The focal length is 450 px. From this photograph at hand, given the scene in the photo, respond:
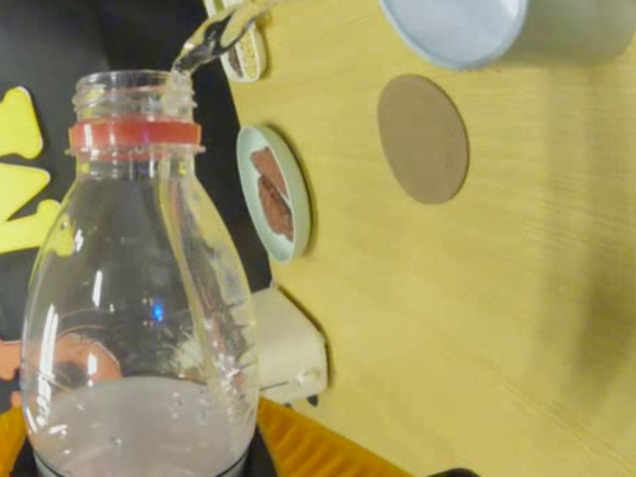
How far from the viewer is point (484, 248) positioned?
35.1 cm

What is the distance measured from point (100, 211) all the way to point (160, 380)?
4.5 centimetres

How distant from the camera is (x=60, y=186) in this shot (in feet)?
2.37

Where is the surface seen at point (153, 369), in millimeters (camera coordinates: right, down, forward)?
(-34, 33, 91)

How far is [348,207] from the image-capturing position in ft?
1.84

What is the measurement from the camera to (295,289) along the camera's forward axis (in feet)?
2.83

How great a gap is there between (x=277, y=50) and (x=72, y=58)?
402 mm

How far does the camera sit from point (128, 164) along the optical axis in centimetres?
9.1

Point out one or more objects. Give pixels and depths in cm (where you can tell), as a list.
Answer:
- wooden table (595, 287)
- round brown coaster (424, 137): 37.6 cm
- white box (290, 345): 61.3 cm
- clear plastic bottle (139, 314)

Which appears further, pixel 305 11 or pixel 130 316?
pixel 305 11

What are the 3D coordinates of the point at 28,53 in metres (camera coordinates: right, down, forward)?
(-0.495, -0.398, 0.636)

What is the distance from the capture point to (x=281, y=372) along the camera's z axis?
23.70 inches

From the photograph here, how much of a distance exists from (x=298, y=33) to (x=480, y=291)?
1.230 feet

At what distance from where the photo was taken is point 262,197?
0.74 metres

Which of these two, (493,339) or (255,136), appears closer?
(493,339)

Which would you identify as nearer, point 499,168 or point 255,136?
point 499,168

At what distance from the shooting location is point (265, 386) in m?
0.60

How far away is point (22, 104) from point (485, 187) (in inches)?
30.19
